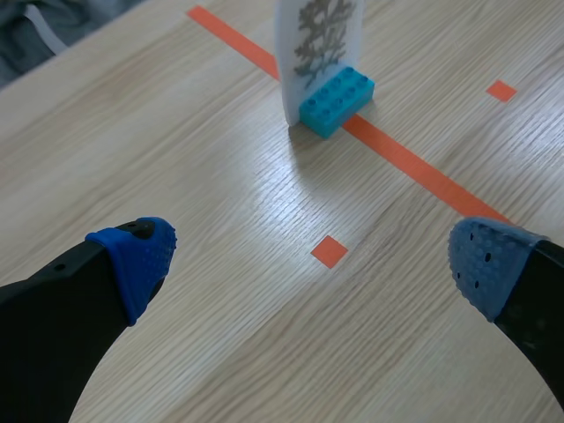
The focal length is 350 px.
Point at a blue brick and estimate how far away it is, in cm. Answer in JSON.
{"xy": [347, 92], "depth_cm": 28.7}
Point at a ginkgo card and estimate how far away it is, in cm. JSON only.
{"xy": [318, 33], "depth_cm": 24.3}
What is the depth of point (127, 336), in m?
0.250
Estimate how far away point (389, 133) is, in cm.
29.0
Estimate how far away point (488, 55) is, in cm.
30.9
